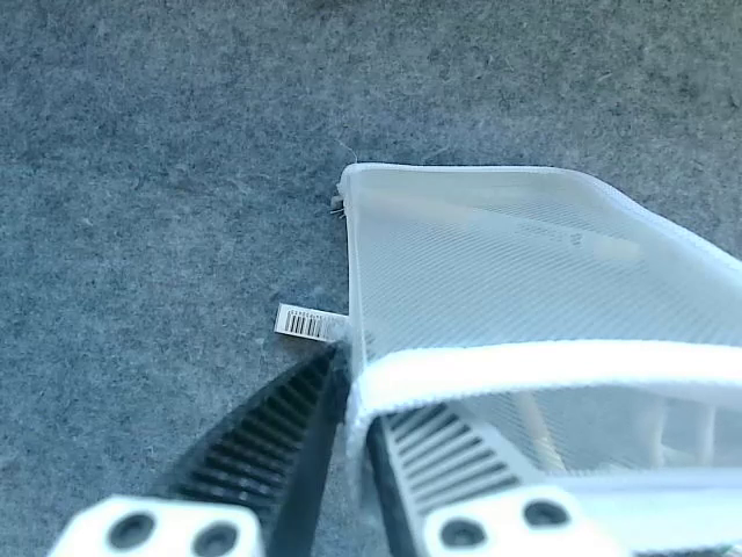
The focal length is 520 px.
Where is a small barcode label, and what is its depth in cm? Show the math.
Location: (297, 322)
Endpoints: (308, 338), (313, 310)
Apparent span = √((313 - 308)² + (338 - 310)²) = 28 px
Physical span ≈ 1.5 cm
Depth = focal length × physical span / apparent span = 520 × 1.5 / 28 = 27.9 cm
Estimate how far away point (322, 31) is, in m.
0.29
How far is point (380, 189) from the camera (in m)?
0.28
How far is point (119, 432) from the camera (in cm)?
28.4
